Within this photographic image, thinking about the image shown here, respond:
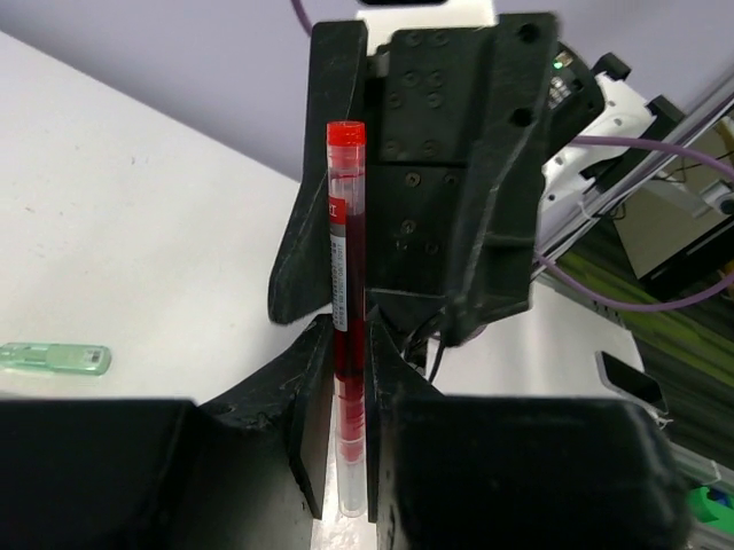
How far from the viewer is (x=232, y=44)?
0.635 m

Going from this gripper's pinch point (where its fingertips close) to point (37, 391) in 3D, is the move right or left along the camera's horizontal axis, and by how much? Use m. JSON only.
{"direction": "left", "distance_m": 0.280}

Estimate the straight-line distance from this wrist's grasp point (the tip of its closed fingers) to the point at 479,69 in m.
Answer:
0.107

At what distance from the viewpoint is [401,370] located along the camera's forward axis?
9.7 cm

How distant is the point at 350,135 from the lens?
11.1 centimetres

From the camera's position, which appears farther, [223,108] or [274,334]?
[223,108]

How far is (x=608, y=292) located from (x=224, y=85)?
9.029ft

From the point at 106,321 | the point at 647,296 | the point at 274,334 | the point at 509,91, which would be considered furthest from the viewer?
the point at 647,296

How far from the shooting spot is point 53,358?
15.69 inches

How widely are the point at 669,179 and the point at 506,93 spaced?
2.330 feet

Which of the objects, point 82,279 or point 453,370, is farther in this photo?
point 453,370

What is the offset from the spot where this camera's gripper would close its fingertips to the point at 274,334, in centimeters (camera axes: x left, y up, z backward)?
(10.4, -4.9, -38.5)

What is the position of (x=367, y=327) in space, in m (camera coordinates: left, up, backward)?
(0.000, -0.014, -0.132)

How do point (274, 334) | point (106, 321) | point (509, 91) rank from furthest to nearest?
point (274, 334) → point (106, 321) → point (509, 91)

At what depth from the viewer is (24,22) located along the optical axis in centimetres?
66.0

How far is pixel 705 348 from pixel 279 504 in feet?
12.149

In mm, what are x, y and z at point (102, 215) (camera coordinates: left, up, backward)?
(310, 74, -524)

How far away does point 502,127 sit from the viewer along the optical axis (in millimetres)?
140

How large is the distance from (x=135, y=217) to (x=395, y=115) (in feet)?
1.549

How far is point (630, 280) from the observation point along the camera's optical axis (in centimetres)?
305.8

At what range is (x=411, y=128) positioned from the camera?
0.570 ft

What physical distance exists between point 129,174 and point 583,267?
2820 millimetres

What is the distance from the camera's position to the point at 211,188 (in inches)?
24.91

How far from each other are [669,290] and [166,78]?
3396mm

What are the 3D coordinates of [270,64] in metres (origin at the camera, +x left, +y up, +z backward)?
(0.140, 0.310, -0.647)

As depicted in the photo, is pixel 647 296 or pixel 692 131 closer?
pixel 692 131

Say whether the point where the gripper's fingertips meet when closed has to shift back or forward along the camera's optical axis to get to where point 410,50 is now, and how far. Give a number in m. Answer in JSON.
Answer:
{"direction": "forward", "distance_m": 0.022}
